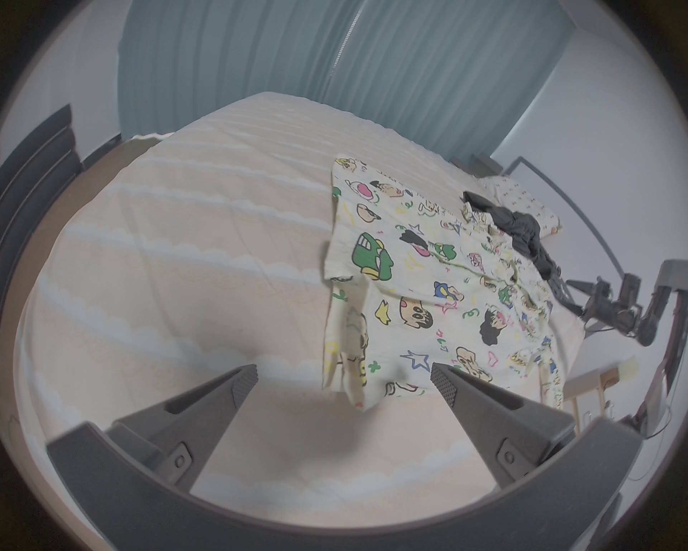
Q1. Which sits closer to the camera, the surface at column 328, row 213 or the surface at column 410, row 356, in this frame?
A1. surface at column 410, row 356

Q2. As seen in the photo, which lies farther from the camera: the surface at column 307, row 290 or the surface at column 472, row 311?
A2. surface at column 472, row 311

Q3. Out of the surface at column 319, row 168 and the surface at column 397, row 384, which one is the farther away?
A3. surface at column 319, row 168

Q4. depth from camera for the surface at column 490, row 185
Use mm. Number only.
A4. 1104

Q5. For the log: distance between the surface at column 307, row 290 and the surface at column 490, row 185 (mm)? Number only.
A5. 1660

